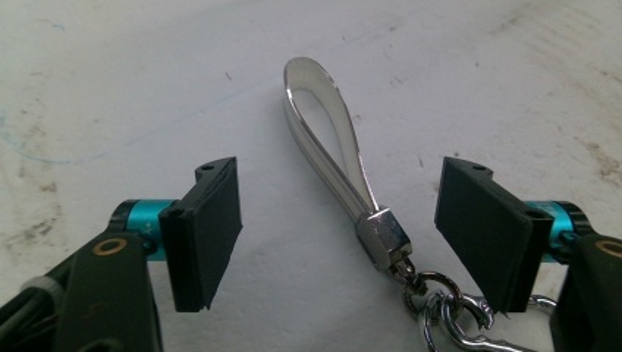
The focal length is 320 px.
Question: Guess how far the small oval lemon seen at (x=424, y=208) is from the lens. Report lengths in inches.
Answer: Not visible

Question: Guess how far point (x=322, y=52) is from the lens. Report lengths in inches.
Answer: 6.4

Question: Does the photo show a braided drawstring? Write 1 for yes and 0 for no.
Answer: 0

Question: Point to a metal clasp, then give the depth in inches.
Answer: (x=382, y=236), 3.9 inches

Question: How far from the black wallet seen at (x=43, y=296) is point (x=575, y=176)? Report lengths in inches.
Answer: No black wallet in view

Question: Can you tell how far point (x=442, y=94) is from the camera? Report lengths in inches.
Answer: 6.0

